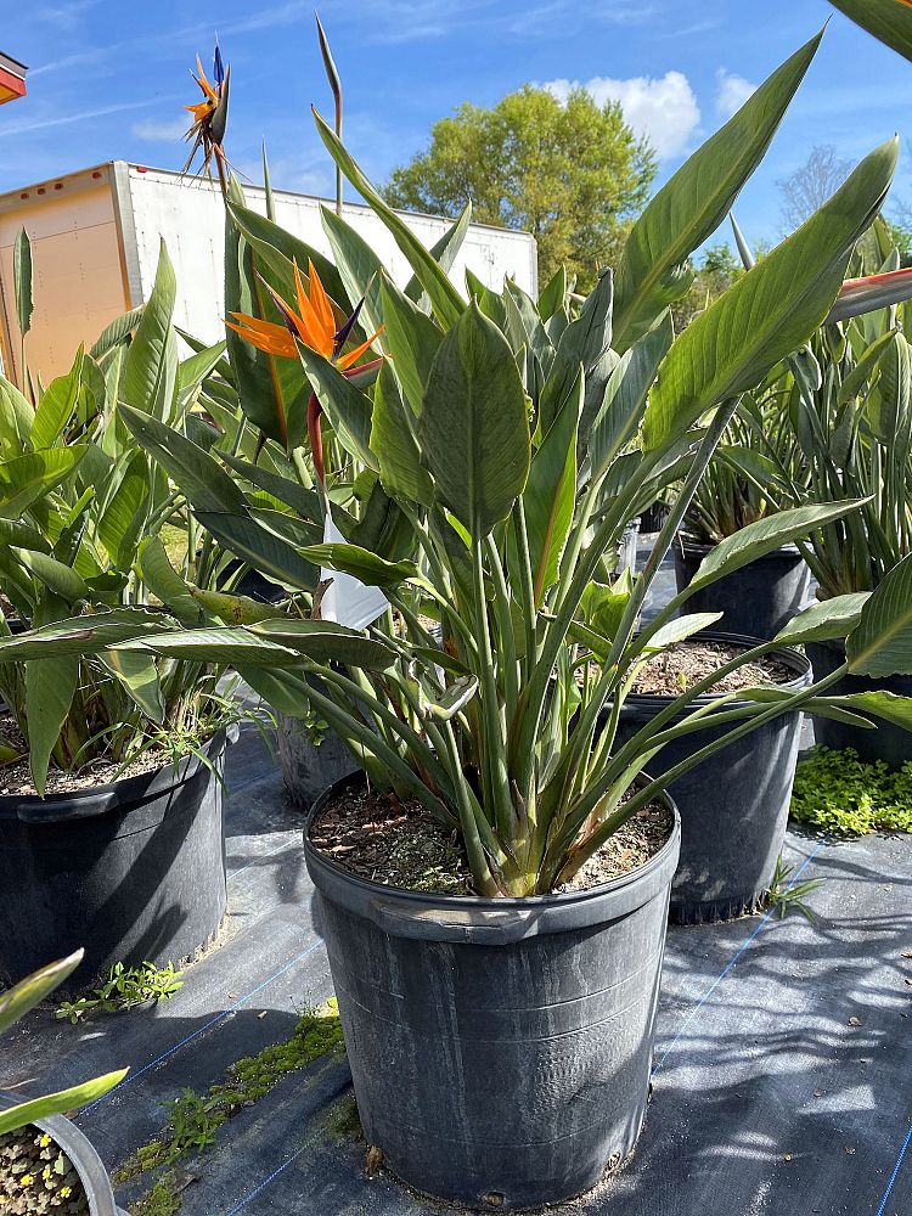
Estimate depth: the black plastic nursery pot @ (x=727, y=799). A rough figure will do. Write numbers in words.
Answer:
two hundred twenty centimetres
Report the depth value at the large green leaf @ (x=697, y=202). A rough figure will do. Write numbers in words.
Answer:
one hundred forty-two centimetres
Depth to the white plastic plant tag @ (x=348, y=591), please. A rough figure will do. Write numbers in words.
Answer:
one hundred forty-eight centimetres
How far are the white plastic plant tag @ (x=348, y=591) and the pot rim @ (x=489, y=908) from each other? A rough figure will do. Write numbers in words.
Answer:
thirty-nine centimetres
Is the pot rim @ (x=489, y=908) or pixel (x=845, y=829) the nearer one?
Answer:
the pot rim @ (x=489, y=908)
Which one is closer to the lens, pixel (x=113, y=997) or pixel (x=628, y=985), in this image?
Answer:
pixel (x=628, y=985)
How far away from the viewer does pixel (x=230, y=953) sit? A rough figure will do. Write numbers in words.
Answer:
two hundred twenty-four centimetres
So how far is pixel (x=845, y=829) from the large green leaf @ (x=697, y=202)? A rough figure will do. Write numbers in words.
Answer:
one hundred fifty-three centimetres
